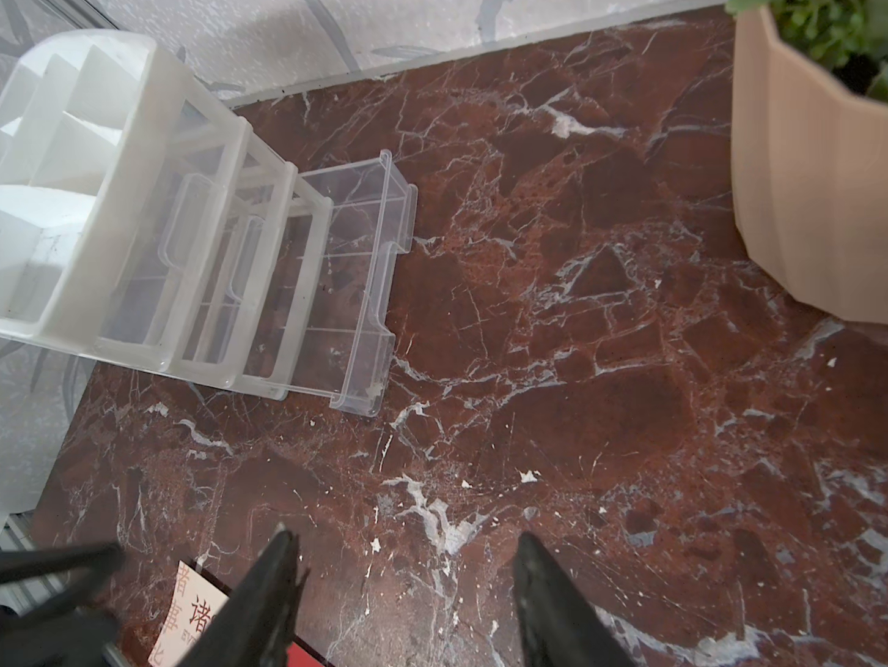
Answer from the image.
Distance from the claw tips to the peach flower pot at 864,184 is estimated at 19.6 cm.
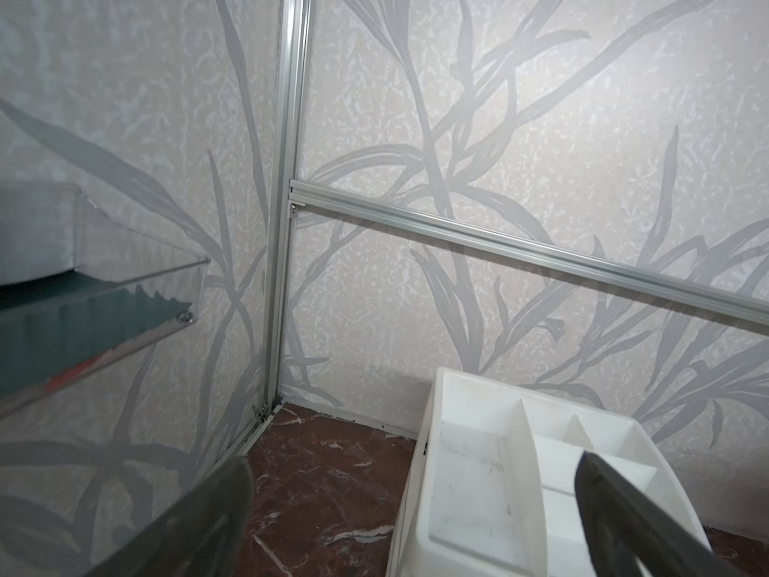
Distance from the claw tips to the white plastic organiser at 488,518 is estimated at 24.5 cm.
